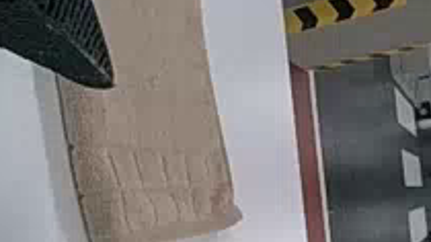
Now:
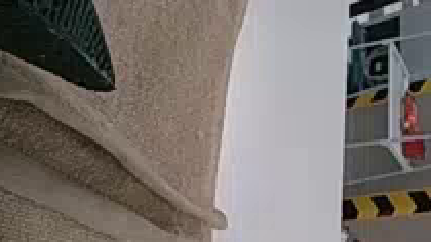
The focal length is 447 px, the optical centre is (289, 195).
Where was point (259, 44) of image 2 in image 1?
out of view
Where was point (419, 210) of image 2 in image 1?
[341, 17]
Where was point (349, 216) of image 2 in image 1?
hidden
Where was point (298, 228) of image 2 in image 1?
out of view
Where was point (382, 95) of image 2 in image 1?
out of view
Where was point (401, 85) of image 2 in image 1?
out of view
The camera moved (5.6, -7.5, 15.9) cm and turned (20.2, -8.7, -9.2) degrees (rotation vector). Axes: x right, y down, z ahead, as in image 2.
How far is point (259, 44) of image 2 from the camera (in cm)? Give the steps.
Match in image 1: out of view, so can't triangulate
Depth by eye ≈ 39.4 cm
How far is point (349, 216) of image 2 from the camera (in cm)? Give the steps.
Match in image 1: hidden, so can't triangulate
Depth by eye ≈ 230.1 cm
